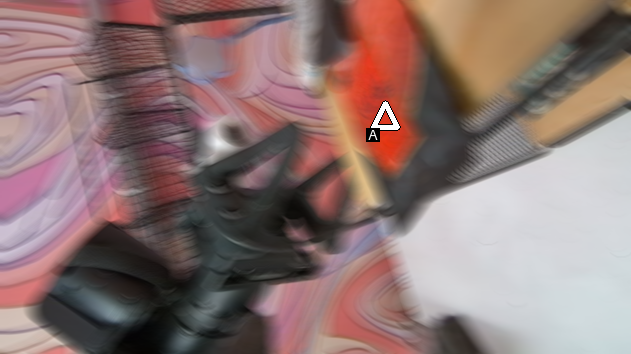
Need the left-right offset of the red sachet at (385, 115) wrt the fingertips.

The lateral move that lines the hand up with the red sachet at (385, 115) is 9 millimetres to the right.

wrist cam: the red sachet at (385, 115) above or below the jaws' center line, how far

According to the wrist camera, the red sachet at (385, 115) sits relative to the claw's center line at 28 millimetres up.

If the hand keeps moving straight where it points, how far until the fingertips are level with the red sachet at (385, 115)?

The red sachet at (385, 115) lies ahead of the gripper tips, along the gripper axis, by 76 millimetres.

